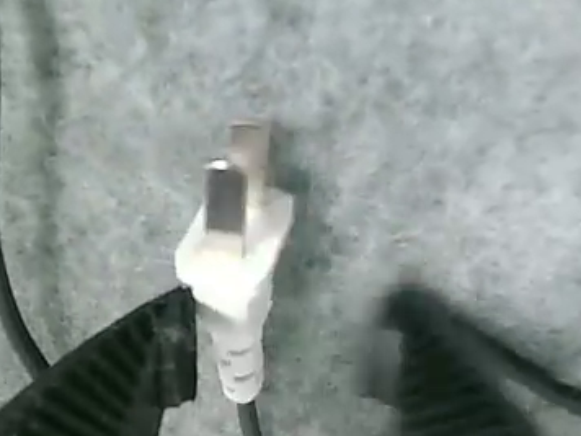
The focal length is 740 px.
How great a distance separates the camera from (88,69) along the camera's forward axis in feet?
0.394

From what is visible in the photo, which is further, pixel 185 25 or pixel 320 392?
pixel 320 392

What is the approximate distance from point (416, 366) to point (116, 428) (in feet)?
0.146

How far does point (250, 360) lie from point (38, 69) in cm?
6.0

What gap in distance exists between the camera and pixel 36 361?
15.3 cm

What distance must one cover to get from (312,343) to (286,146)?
0.043 meters

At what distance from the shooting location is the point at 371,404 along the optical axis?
0.152 m

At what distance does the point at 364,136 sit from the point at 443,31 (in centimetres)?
2.0

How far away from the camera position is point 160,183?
5.11 inches

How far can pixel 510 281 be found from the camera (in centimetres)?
13.3

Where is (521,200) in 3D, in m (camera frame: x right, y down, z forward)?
(0.038, -0.003, 0.125)

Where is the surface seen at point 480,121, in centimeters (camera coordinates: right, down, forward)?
(3.0, -1.5, 11.8)

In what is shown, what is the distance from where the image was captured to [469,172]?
12.3 cm

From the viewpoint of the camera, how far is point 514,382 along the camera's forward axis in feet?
0.472

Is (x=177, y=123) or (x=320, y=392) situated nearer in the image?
(x=177, y=123)

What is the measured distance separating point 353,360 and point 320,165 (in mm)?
43

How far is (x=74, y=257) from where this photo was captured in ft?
0.460

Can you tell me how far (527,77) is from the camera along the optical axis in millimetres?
114

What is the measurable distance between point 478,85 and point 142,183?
5.9cm

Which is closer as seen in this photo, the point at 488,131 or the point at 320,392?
the point at 488,131

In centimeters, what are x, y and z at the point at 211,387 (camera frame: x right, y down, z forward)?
(-1.6, 3.5, 15.5)
